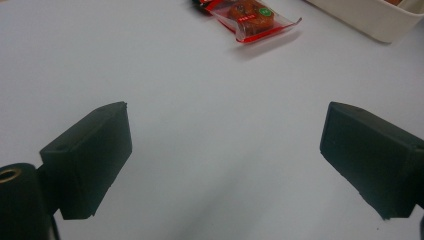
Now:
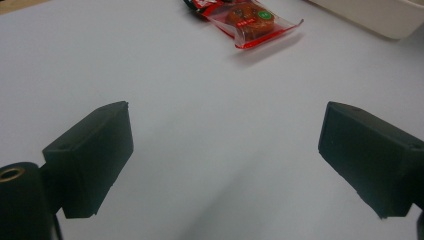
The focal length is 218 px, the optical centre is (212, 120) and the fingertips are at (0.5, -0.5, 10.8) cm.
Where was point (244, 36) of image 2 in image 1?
[244, 31]
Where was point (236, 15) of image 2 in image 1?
[238, 11]
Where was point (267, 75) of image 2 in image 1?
[265, 69]
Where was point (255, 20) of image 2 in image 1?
[256, 16]
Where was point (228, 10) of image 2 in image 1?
[230, 6]
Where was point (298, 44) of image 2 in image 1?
[296, 41]
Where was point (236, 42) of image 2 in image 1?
[237, 36]
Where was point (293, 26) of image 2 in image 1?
[291, 24]
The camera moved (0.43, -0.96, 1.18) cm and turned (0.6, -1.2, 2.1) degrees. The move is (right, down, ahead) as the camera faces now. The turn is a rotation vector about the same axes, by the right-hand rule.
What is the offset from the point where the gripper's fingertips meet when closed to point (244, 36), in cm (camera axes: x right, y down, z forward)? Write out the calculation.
In image 1: (244, 31)
Lens distortion: small
Without the rotation = (244, 31) rotated by (-0.6, 1.2, -2.1) degrees = (245, 32)
Shift in y = 32 − 36 = -4 px, too small to triangulate
Estimated depth ≈ 25.6 cm
Right of the camera = (x − centre x) × depth / focal length = (244 − 212) × 25.6 / 218 = 3.8 cm
Down from the camera = (y − centre y) × depth / focal length = (36 − 120) × 25.6 / 218 = -9.9 cm
From the fingertips = (right, down, depth) − fingertips = (3.8, -9.9, 25.6) − (0.5, -0.5, 10.8) = (3.3, -9.4, 14.8) cm
Would closing now pinch that exact spot? no
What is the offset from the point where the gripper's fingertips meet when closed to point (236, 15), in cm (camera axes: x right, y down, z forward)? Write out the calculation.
In image 1: (238, 11)
Lens distortion: small
Without the rotation = (238, 11) rotated by (-0.6, 1.2, -2.1) degrees = (239, 13)
Shift in x = 239 − 236 = 3 px, too small to triangulate
Estimated depth ≈ 27.5 cm
Right of the camera = (x − centre x) × depth / focal length = (236 − 212) × 27.5 / 218 = 3.0 cm
Down from the camera = (y − centre y) × depth / focal length = (15 − 120) × 27.5 / 218 = -13.2 cm
From the fingertips = (right, down, depth) − fingertips = (3.0, -13.2, 27.5) − (0.5, -0.5, 10.8) = (2.5, -12.7, 16.7) cm
Would closing now pinch that exact spot? no
